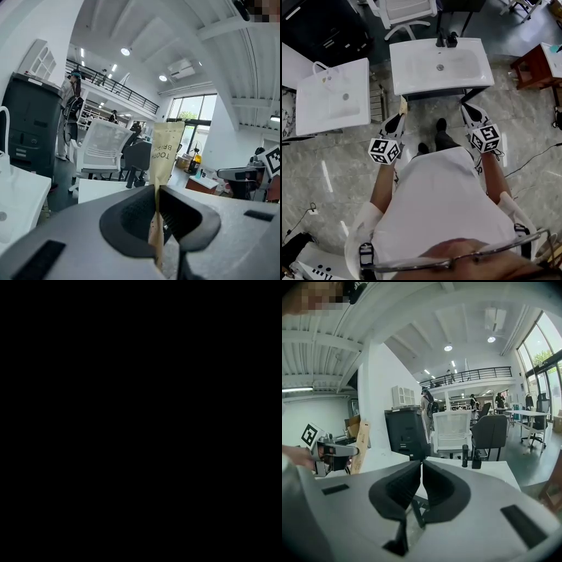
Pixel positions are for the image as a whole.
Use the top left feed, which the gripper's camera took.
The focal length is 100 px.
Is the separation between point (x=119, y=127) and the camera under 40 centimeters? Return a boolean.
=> False
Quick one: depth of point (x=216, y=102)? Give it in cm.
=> 372
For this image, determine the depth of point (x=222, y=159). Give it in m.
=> 3.09
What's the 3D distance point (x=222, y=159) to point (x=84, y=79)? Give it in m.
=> 7.84
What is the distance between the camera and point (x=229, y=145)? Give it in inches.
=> 116
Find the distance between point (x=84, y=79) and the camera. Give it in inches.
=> 179
